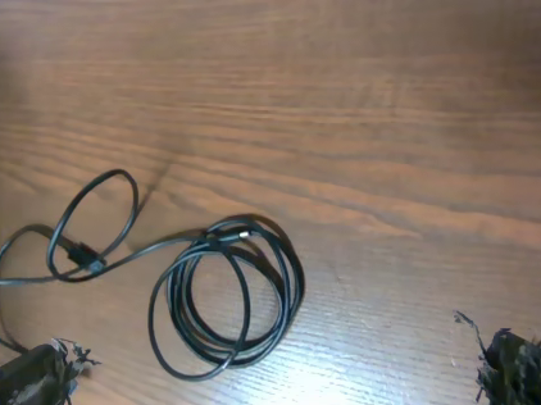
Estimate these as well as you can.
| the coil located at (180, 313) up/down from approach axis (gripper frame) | Down: 0.139 metres. |
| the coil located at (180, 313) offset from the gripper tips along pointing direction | 0.217 metres. |
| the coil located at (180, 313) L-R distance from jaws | Left: 0.073 metres. |
